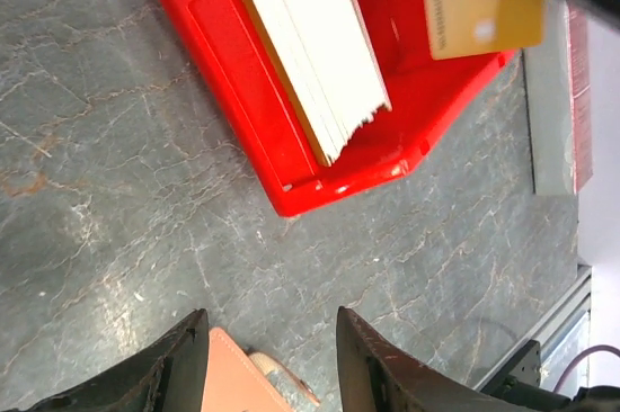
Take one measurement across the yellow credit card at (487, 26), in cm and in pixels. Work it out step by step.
Actual size ≈ 5.3 cm
Edges: (427, 26), (542, 26)
Size in pixels = 542 − 427 = 115 px
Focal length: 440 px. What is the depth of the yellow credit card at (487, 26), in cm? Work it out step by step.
Distance from the camera = focal length × actual size / size in pixels = 440 × 5.3 / 115 = 20.3 cm
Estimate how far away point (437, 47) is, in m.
0.230
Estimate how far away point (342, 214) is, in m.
0.295
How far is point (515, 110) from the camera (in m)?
0.438
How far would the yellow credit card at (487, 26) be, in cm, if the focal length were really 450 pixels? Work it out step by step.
Distance from the camera = focal length × actual size / size in pixels = 450 × 5.3 / 115 = 20.7 cm
